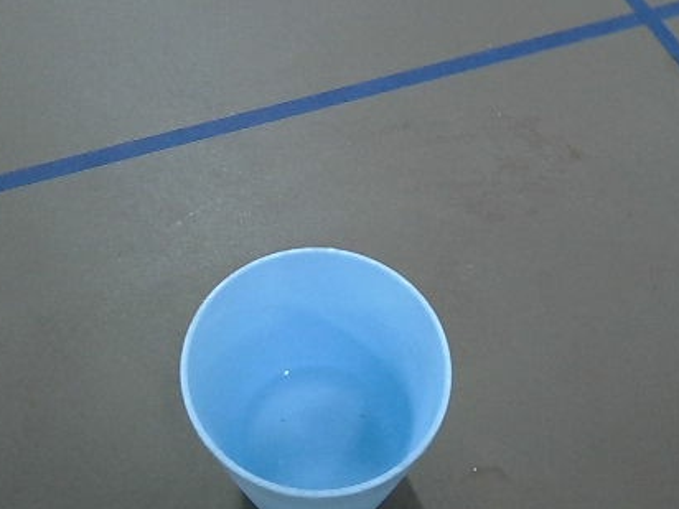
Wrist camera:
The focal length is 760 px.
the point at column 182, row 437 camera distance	11.3 inches
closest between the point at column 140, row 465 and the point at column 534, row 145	The point at column 140, row 465
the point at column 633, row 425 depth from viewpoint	11.7 inches
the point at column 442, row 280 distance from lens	13.0 inches
